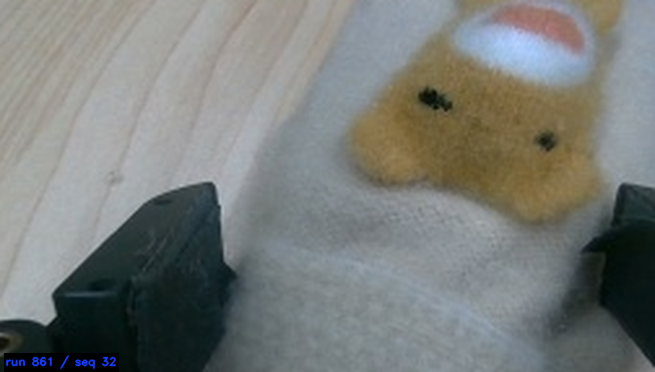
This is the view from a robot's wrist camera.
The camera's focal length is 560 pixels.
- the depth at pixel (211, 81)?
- 16.7 cm
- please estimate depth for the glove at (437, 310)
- 8.4 cm
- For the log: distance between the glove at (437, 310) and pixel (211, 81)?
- 10.8 cm
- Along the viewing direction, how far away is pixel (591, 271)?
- 8.5 cm
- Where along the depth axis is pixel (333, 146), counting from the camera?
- 8.8 cm
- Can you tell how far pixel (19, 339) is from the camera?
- 6.9 cm
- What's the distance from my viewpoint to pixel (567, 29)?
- 8.0 cm
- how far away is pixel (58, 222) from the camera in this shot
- 14.4 cm
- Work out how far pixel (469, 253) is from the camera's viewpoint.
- 8.6 cm
